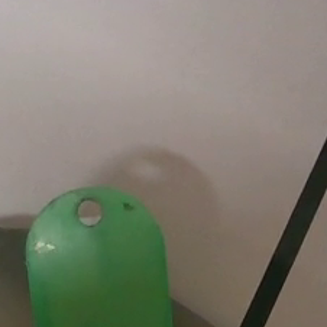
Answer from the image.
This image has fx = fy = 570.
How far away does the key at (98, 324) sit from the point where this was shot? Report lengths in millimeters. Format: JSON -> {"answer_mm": 86}
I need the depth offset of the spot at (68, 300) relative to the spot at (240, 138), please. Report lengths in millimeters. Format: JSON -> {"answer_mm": -21}
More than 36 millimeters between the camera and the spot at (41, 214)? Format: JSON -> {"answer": true}
